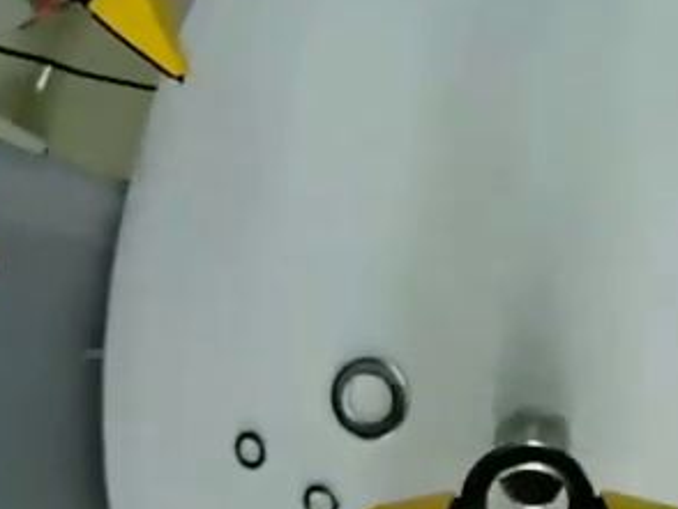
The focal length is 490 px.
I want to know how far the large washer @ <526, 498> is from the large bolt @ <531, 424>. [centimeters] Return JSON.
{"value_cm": 6.3}
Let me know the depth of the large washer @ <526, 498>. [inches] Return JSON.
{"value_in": 4.7}
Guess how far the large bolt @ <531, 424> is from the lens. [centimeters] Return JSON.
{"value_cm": 17.6}
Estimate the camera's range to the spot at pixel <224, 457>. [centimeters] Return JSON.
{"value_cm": 22.8}
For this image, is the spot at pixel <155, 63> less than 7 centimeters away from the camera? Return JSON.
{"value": false}
